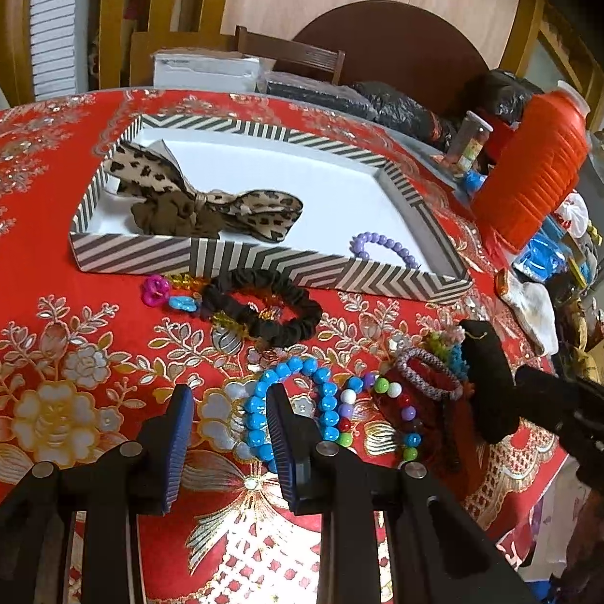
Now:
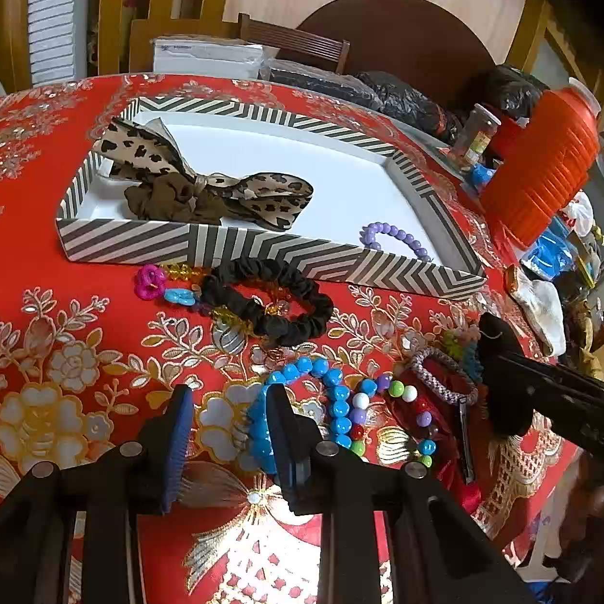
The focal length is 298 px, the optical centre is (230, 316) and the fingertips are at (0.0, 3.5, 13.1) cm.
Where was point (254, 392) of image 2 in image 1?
[250, 389]
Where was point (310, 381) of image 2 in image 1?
[301, 379]
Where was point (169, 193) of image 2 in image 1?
[172, 209]
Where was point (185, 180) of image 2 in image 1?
[186, 198]
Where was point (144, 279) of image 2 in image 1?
[150, 287]
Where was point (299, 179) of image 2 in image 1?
[290, 195]
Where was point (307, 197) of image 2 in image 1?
[297, 212]
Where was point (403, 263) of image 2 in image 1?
[388, 270]
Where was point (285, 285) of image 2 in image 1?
[278, 292]
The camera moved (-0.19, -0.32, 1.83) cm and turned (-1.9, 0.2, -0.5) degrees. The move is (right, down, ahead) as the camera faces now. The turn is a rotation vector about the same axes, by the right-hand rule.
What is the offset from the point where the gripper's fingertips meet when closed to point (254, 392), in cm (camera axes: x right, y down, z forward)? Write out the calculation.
Same point in image 1: (250, 389)
Lens distortion: too large to triangulate
Estimated depth ≈ 14.7 cm
Right of the camera ≈ 1.2 cm
Down from the camera ≈ 3.9 cm
Offset = (right, down, depth) − fingertips = (1.2, 3.9, 14.7) − (0.0, 3.5, 13.1) = (1.2, 0.4, 1.6) cm
Between the fingers? maybe
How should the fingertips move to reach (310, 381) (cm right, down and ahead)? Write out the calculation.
Same point in image 1: (301, 379)
Lens distortion: small
Without the rotation = (301, 379) rotated by (1.9, -0.2, 0.5) degrees = (299, 369)
Disparity in y = 369 − 381 = -12 px
Pixels from centre = 369 − 316 = 53 px
Depth = (focal length × move down − pixels from centre × move ahead) ÷ disparity = (298 × (-0.32) − 53 × 1.83) ÷ (-12) = (-95.36 − 96.99) ÷ (-12) = -192.35 ÷ (-12) = 16.0 cm
Right of the camera ≈ 4.5 cm
Down from the camera ≈ 3.7 cm
Offset = (right, down, depth) − fingertips = (4.5, 3.7, 16.0) − (0.0, 3.5, 13.1) = (4.5, 0.2, 2.9) cm
Between the fingers? no
